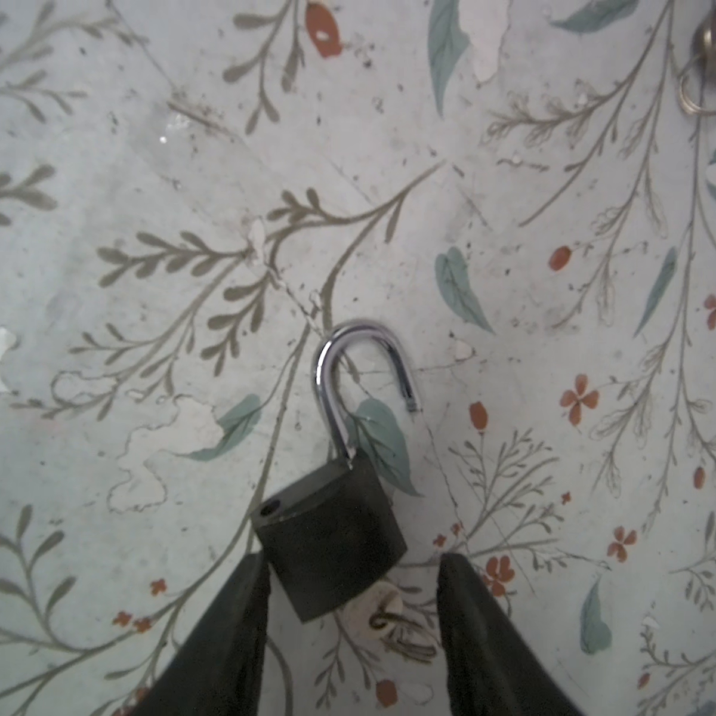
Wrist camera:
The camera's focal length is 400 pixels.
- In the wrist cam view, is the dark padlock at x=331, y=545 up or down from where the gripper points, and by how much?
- Up: 1.0 centimeters
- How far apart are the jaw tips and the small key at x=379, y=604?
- 3.0 centimeters
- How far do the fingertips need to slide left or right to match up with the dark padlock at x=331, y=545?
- Left: 0.4 centimeters
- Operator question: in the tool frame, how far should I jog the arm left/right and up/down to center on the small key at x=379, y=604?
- Right: 0.8 centimeters, down: 2.7 centimeters
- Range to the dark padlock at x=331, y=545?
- 8.9 centimeters
